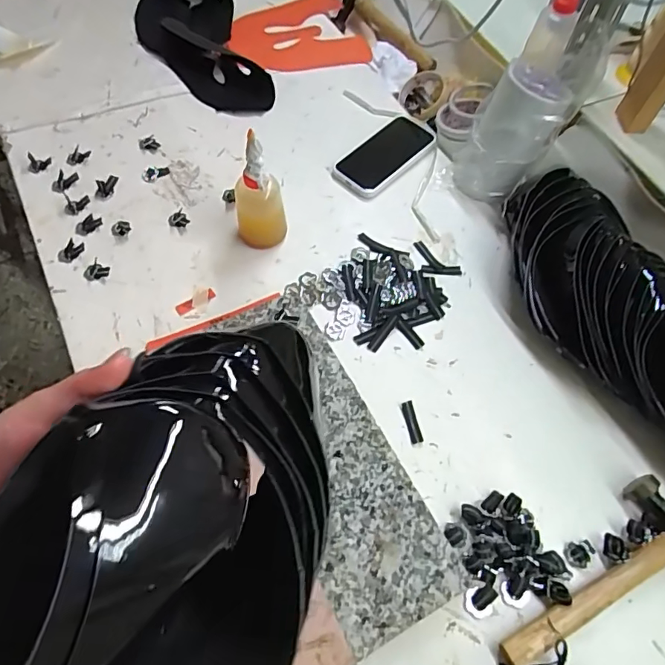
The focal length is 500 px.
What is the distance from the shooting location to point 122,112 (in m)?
0.809

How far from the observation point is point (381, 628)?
17.97 inches

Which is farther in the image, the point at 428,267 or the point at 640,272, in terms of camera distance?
the point at 428,267

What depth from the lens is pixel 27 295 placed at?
1452 mm

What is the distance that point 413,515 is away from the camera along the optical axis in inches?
19.89

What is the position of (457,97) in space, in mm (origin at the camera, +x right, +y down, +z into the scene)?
(205, -387, 821)

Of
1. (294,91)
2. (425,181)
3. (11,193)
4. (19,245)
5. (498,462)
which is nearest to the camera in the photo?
(498,462)

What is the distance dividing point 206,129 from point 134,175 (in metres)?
0.140

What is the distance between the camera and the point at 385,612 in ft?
1.517

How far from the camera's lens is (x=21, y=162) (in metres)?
0.743

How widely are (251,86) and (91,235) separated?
1.259ft

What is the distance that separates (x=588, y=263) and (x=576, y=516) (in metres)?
0.279

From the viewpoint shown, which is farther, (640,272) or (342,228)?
(342,228)

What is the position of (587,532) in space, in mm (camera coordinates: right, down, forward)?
(267, 210, 522)

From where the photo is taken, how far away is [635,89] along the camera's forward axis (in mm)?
662

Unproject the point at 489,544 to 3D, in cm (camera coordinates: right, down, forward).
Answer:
(16.0, 21.6, 50.7)

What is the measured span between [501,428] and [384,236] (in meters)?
0.303

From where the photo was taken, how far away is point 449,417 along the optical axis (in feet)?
1.910

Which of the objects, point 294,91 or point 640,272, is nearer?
point 640,272

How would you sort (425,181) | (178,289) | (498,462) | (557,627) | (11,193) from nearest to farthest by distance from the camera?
(557,627) < (498,462) < (178,289) < (425,181) < (11,193)

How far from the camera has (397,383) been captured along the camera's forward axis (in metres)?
0.601

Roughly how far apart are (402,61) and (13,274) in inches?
50.18

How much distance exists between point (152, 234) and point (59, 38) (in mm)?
528
